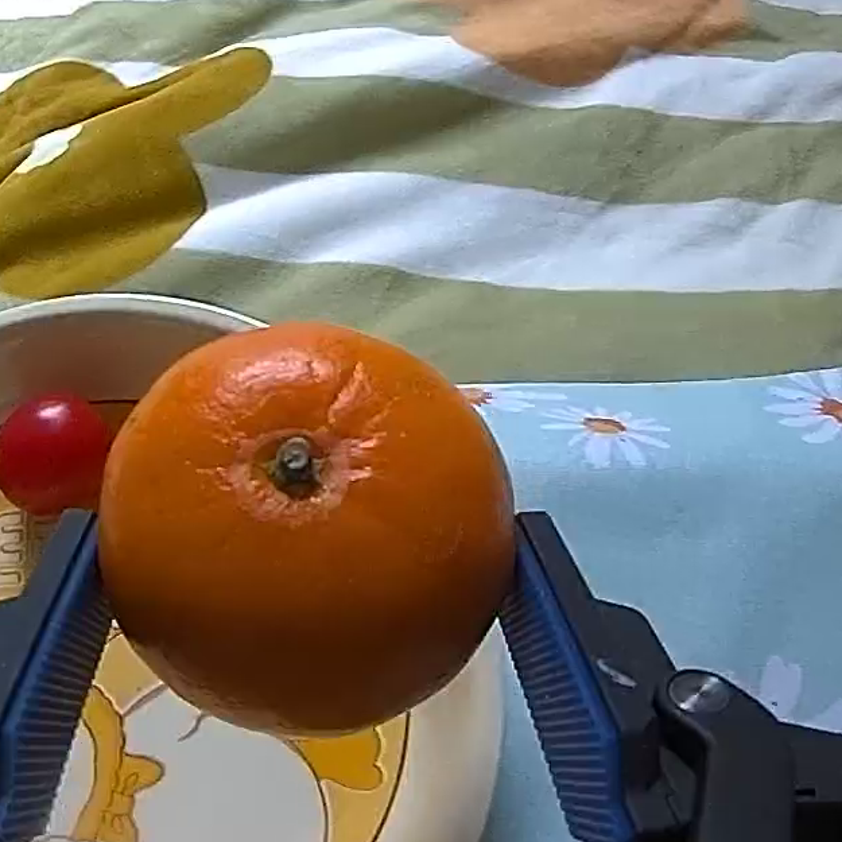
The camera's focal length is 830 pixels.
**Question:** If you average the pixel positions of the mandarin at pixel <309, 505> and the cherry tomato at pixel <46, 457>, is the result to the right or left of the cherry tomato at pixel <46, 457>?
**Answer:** right

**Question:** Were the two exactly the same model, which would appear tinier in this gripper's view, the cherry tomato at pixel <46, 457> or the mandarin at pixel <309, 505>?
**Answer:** the cherry tomato

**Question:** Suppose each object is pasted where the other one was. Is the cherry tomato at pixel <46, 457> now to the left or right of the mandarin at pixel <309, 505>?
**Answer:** right

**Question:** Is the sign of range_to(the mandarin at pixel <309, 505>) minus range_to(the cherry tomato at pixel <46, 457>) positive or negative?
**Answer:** negative

